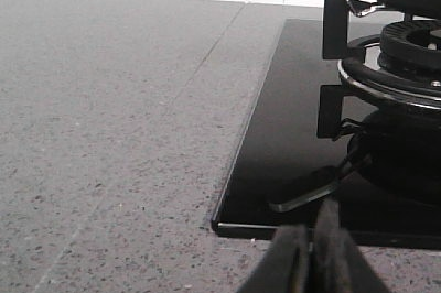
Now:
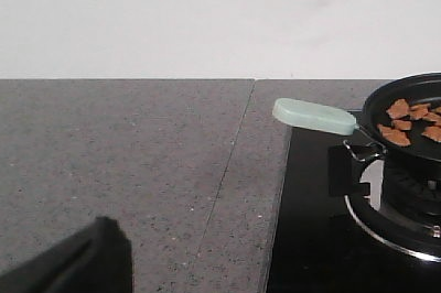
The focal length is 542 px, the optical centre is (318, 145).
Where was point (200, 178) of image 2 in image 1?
[182, 54]
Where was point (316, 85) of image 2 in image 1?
[308, 9]
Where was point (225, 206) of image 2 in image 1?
[209, 71]
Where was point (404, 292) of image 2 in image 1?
[402, 127]
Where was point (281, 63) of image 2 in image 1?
out of view
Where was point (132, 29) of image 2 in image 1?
out of view
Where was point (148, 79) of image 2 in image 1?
out of view
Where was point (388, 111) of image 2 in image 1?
out of view
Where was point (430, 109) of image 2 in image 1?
out of view
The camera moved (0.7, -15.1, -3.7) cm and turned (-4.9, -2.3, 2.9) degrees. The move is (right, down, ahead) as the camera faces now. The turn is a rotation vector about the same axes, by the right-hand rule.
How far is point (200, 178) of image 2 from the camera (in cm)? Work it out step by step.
Same point in image 1: (182, 54)
Lens distortion: small
With the camera's turn undone = (182, 54) rotated by (4.9, 2.3, -2.9) degrees = (197, 13)
Parallax in y = 13 − 178 = -165 px
Pixels from centre = 13 − 145 = -132 px
Depth = (focal length × move down − pixels from centre × move ahead) ÷ parallax = (542 × (-15.1) − (-132) × (-3.7)) ÷ (-165) = (-8184.2 − 488.4) ÷ (-165) = -8672.6 ÷ (-165) = 52.6 cm
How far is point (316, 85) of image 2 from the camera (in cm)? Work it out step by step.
Same point in image 1: (308, 9)
Lens distortion: small
With the camera's turn undone = (308, 9) rotated by (4.9, 2.3, -2.9) degrees = (322, -41)
Parallax in y = -41 − 85 = -126 px
Pixels from centre = -41 − 145 = -186 px
Depth = (focal length × move down − pixels from centre × move ahead) ÷ parallax = (542 × (-15.1) − (-186) × (-3.7)) ÷ (-126) = (-8184.2 − 688.2) ÷ (-126) = -8872.4 ÷ (-126) = 70.4 cm
